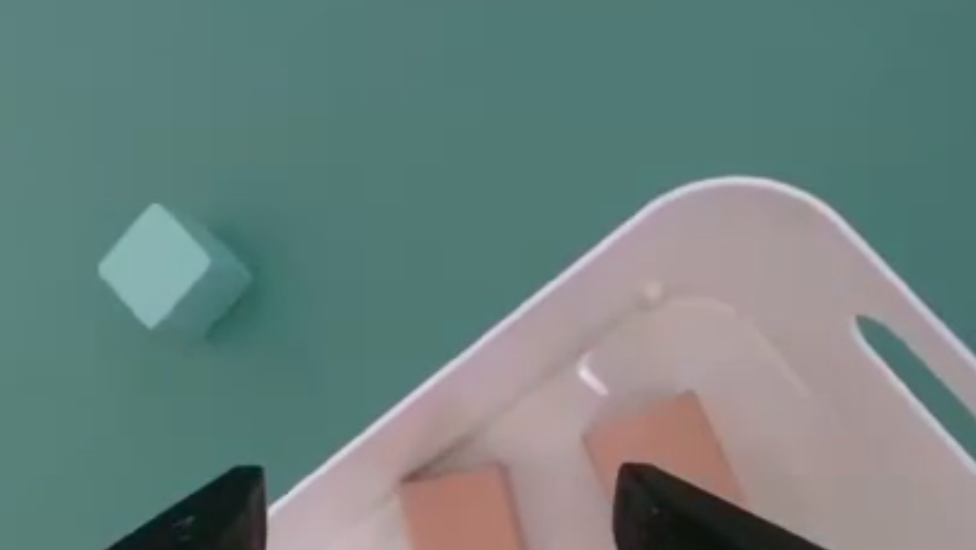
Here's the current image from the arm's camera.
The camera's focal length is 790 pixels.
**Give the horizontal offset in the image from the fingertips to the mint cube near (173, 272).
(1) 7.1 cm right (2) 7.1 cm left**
(2) 7.1 cm left

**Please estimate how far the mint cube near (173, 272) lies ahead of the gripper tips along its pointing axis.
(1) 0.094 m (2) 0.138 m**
(2) 0.138 m

